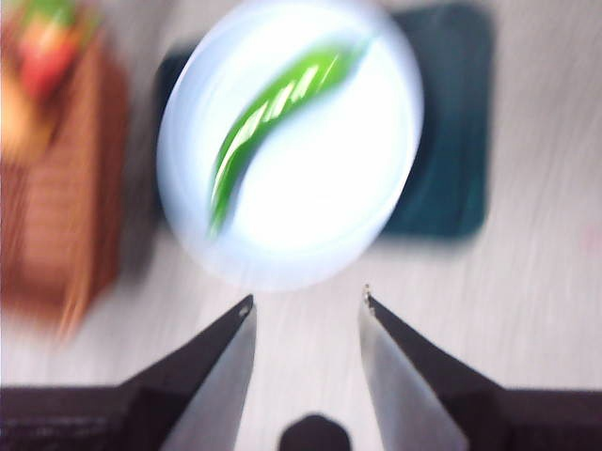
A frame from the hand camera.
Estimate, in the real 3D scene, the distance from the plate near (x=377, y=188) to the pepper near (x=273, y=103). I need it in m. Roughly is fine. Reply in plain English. 0.09 m or so.
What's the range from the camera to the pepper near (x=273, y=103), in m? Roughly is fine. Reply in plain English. About 0.29 m from the camera.
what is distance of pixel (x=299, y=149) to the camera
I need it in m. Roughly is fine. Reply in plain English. That's 0.31 m.
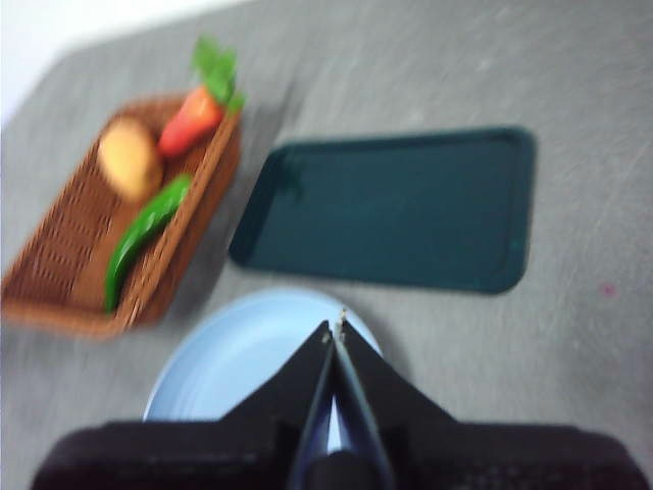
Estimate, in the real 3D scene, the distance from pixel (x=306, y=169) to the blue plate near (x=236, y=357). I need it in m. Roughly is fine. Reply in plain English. 0.20 m or so.
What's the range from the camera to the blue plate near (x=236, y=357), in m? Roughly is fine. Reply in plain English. About 0.39 m from the camera.
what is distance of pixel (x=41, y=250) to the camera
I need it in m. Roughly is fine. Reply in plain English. That's 0.47 m.
